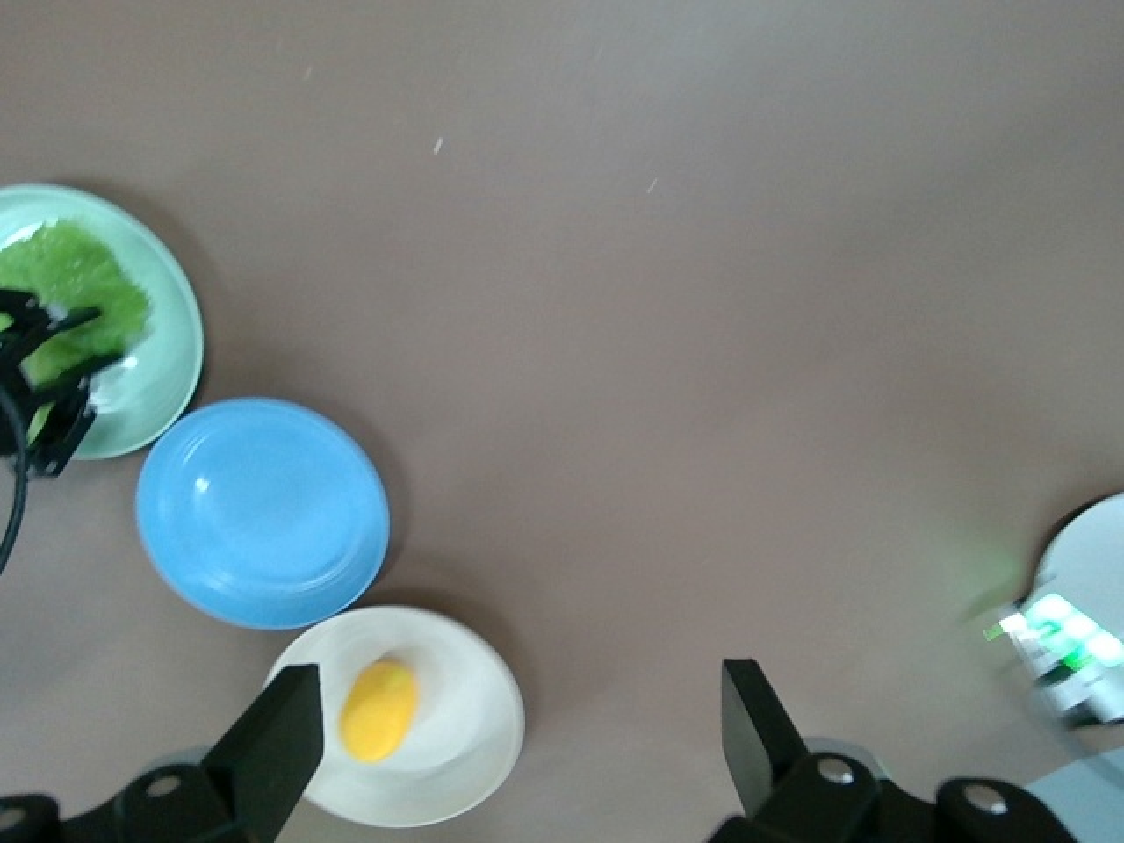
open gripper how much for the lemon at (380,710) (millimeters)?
56

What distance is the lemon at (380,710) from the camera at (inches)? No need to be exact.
21

